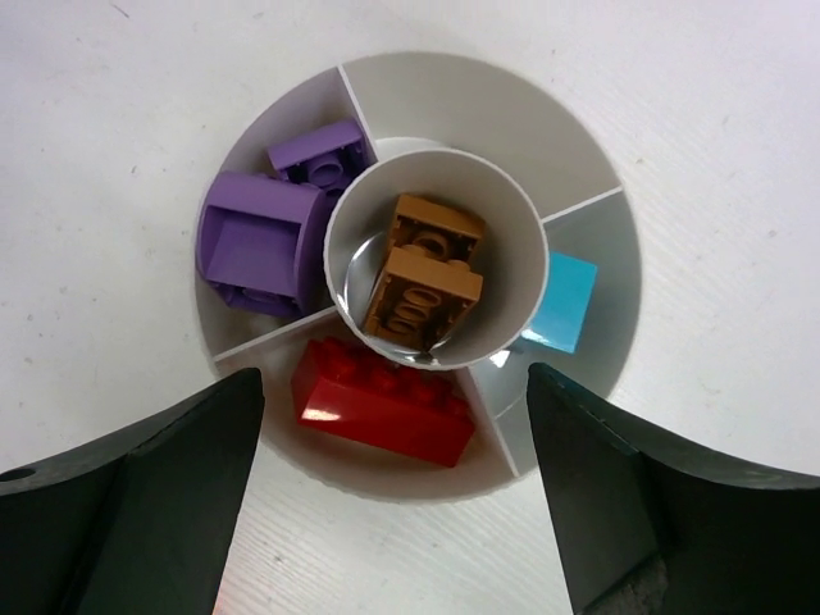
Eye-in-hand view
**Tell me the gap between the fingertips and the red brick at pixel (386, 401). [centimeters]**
It's 2.8 cm.

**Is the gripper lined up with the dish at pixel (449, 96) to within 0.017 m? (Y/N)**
N

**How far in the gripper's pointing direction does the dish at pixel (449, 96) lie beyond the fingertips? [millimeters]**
That'd be 93 mm.

